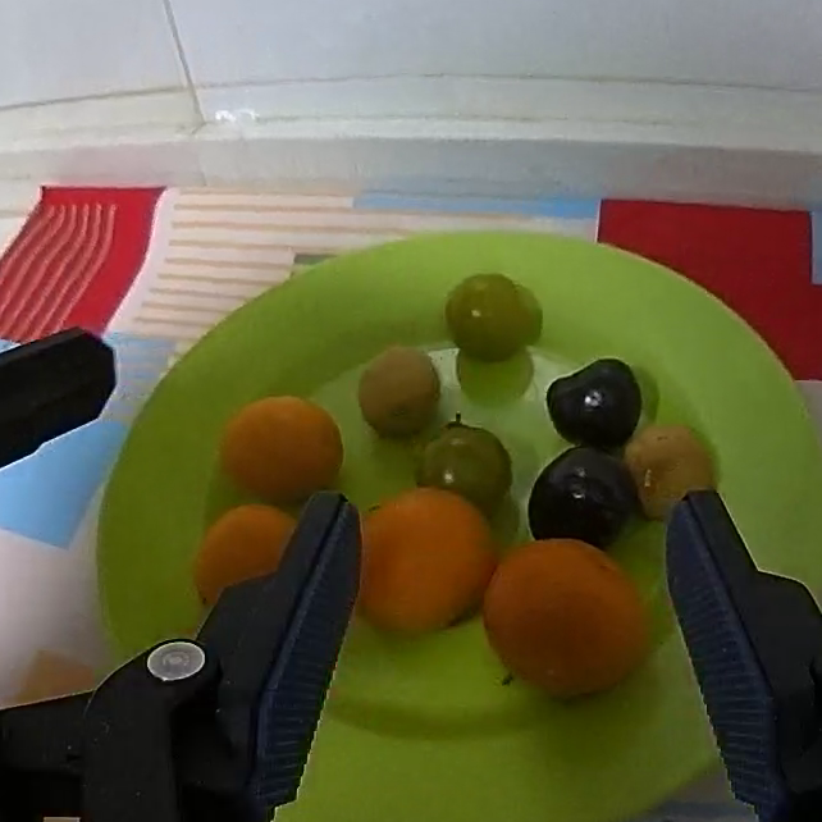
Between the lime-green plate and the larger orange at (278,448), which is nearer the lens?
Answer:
The lime-green plate
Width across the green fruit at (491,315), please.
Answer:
3.1 cm
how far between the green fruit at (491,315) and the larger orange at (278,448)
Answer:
8.4 cm
